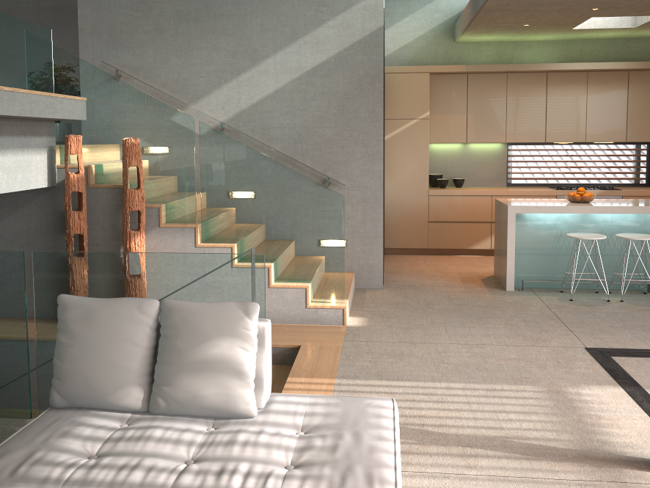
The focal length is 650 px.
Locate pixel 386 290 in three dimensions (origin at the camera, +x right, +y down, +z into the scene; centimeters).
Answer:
(65, 49, 690)

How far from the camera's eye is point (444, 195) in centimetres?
881

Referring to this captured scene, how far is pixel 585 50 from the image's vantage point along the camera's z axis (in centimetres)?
891

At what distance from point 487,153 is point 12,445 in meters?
7.83

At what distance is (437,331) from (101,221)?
306 centimetres

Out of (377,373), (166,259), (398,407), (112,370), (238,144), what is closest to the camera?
(112,370)

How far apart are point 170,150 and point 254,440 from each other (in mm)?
3570

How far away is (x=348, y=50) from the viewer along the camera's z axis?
21.8ft

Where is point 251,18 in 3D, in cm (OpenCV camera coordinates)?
(-78, -237, 667)

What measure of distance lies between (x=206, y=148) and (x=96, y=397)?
3082 millimetres

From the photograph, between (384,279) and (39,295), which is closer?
(39,295)

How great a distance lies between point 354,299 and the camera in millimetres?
6529

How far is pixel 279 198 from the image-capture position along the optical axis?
561 centimetres

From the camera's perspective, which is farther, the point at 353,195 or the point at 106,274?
the point at 353,195

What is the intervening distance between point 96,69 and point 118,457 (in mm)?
4046

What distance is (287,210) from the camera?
562cm

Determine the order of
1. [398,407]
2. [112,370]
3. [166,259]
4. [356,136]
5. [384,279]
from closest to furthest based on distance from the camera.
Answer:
1. [112,370]
2. [166,259]
3. [398,407]
4. [356,136]
5. [384,279]

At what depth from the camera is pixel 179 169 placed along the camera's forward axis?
565cm

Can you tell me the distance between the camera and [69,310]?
2.96 meters

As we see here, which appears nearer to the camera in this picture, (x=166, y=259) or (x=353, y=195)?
(x=166, y=259)

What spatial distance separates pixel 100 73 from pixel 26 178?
114cm

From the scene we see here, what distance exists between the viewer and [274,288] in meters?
5.65

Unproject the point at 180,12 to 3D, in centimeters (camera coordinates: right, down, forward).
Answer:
(-154, -247, 673)
